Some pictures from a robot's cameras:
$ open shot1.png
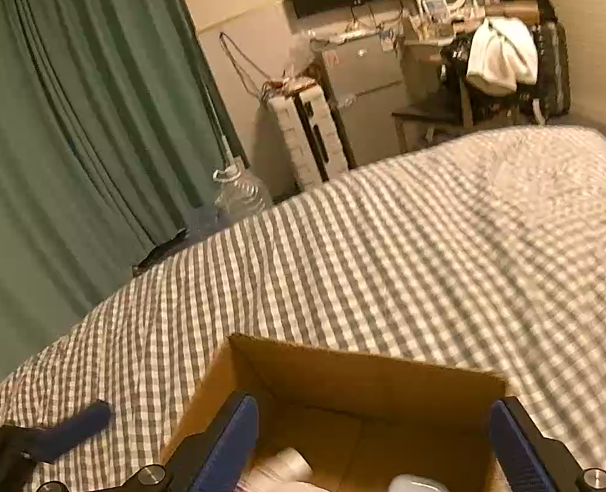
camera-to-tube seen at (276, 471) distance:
27.1 cm
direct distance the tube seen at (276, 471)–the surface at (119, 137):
231.0 cm
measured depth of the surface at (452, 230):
48.3 cm
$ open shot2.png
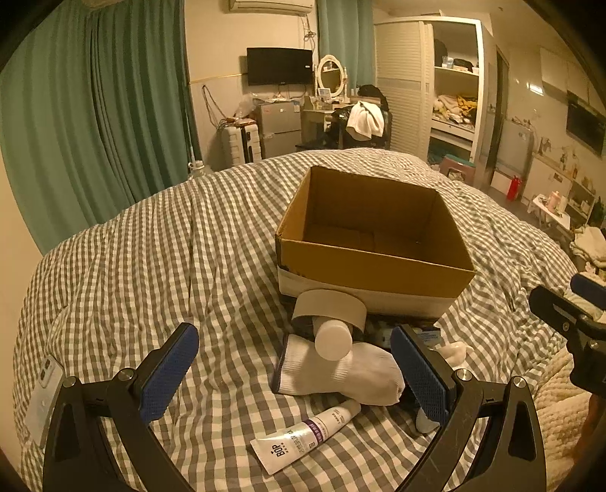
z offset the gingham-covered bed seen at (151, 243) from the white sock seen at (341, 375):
22.8 cm
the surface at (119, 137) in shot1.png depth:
210.5 cm
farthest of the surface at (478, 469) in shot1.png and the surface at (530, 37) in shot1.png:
the surface at (530, 37) in shot1.png
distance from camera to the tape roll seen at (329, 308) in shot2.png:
22.5 cm
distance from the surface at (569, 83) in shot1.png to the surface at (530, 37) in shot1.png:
152.5 cm
